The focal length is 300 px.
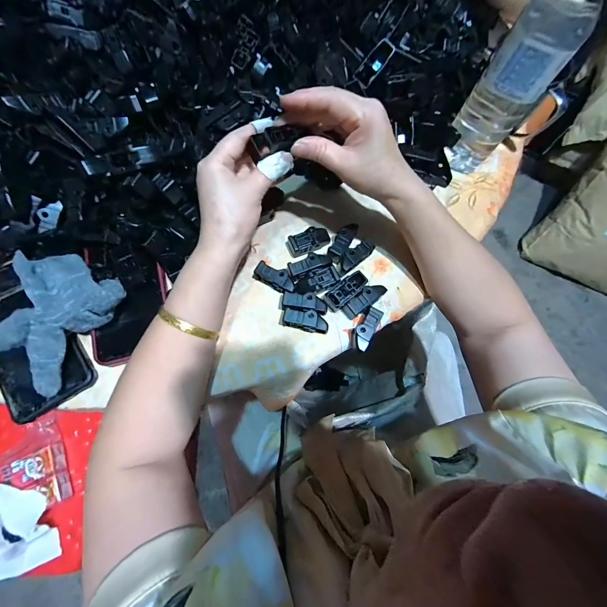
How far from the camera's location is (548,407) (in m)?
0.251

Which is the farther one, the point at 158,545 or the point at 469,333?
the point at 469,333

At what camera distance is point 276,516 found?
0.284 meters

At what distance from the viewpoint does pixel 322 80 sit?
35.9 centimetres

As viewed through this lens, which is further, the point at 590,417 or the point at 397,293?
the point at 397,293

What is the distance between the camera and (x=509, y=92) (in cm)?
30.8

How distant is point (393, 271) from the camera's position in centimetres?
35.5

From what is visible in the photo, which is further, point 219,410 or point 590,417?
point 219,410

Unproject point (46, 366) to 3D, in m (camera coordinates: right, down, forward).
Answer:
(-0.237, 0.059, 0.277)

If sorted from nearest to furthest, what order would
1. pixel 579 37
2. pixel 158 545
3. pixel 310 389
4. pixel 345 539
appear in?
1. pixel 158 545
2. pixel 345 539
3. pixel 579 37
4. pixel 310 389

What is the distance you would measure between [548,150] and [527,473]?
161.8 cm

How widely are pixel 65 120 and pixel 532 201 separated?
1.763 meters

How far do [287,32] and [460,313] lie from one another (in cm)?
38.0

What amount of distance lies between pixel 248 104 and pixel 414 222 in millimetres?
240

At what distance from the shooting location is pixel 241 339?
320 mm

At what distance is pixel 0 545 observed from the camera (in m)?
0.512

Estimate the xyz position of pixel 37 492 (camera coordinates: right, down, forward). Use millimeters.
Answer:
(-455, 323, 512)

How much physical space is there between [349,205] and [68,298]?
32.1 centimetres

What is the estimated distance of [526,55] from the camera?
28.1 centimetres

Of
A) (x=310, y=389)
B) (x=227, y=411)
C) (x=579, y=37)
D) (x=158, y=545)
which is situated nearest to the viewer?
(x=158, y=545)

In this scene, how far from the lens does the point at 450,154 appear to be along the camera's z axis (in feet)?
1.379

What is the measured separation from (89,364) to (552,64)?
0.526m

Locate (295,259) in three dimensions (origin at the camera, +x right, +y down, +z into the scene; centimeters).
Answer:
(-1.0, -5.2, 35.3)
